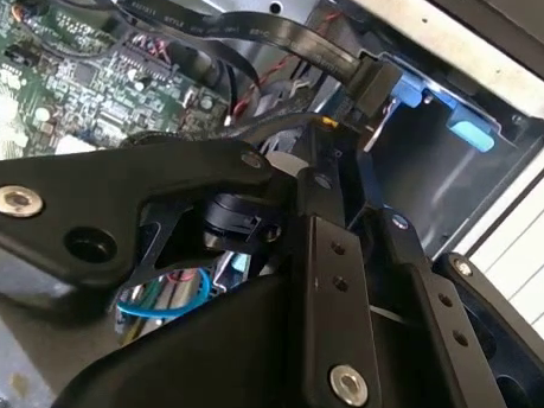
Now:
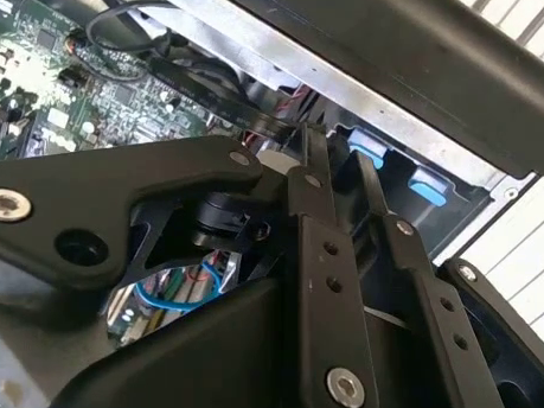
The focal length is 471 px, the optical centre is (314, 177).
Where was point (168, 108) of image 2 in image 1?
[138, 87]
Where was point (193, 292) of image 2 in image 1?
[173, 301]
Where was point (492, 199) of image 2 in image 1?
out of view
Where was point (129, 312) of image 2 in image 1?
hidden
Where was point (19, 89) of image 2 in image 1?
out of view
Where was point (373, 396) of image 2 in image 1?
on the gripper
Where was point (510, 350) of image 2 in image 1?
on the gripper
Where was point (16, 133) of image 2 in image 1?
out of view
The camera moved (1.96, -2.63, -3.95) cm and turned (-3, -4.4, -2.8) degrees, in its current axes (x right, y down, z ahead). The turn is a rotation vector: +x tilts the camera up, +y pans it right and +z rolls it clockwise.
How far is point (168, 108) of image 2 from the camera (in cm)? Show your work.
Same point in image 1: (138, 87)
Lens distortion: small
Without the rotation = (138, 87) rotated by (3, 4.4, 2.8) degrees = (181, 56)
Parallax in y = 56 - 108 = -52 px
Pixels from centre = 56 - 177 = -121 px
Depth = (focal length * move down - pixels from centre * move ahead) / parallax = (471 * (-2.63) - (-121) * (-3.95)) / (-52) = (-1238.73 - 477.95) / (-52) = -1716.68 / (-52) = 33.0 cm
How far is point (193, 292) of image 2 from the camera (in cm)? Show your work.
Same point in image 1: (173, 301)
Lens distortion: small
Without the rotation = (173, 301) rotated by (3, 4.4, 2.8) degrees = (208, 267)
Parallax in y = 267 - 292 = -25 px
Pixels from centre = 267 - 177 = 90 px
Depth = (focal length * move down - pixels from centre * move ahead) / parallax = (471 * (-2.63) - 90 * (-3.95)) / (-25) = (-1238.73 - (-355.5)) / (-25) = -883.23 / (-25) = 35.3 cm
